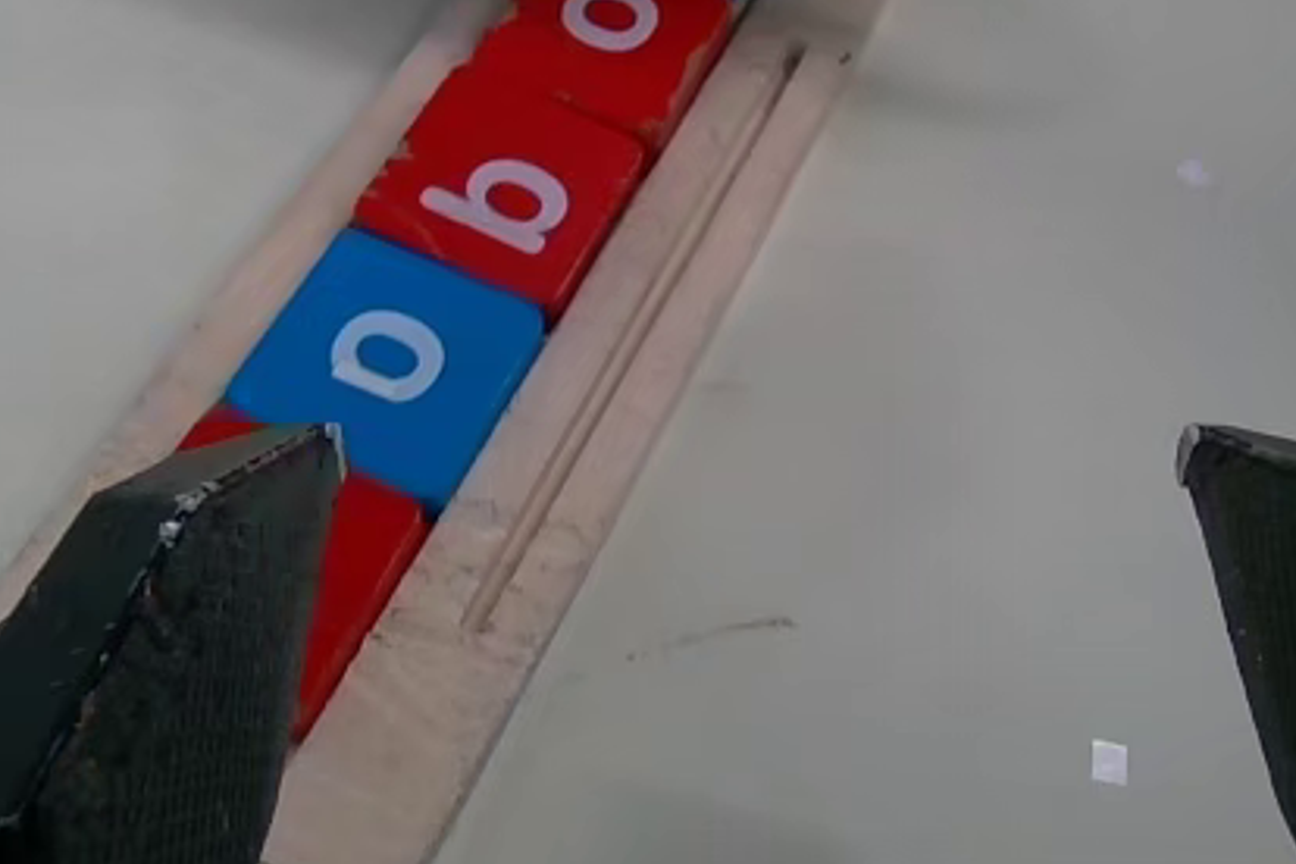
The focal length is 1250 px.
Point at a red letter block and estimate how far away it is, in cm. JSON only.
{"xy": [377, 521], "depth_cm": 14.9}
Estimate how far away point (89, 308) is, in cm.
16.2
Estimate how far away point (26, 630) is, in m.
0.067
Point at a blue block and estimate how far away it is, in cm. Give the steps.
Position in the image: (396, 349)
Opposite edges: (285, 309), (498, 414)
Apparent size = √((498 - 285)² + (414 - 309)²) = 237 px
Physical size ≈ 3.1 cm
Depth = focal length × physical size / apparent size = 1250 × 3.1 / 237 = 16.4 cm
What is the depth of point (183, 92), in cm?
17.9
